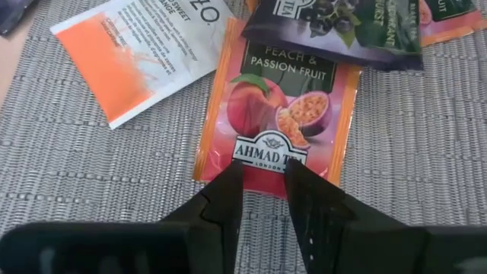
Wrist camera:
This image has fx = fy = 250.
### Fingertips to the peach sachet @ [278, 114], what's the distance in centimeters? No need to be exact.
3 cm

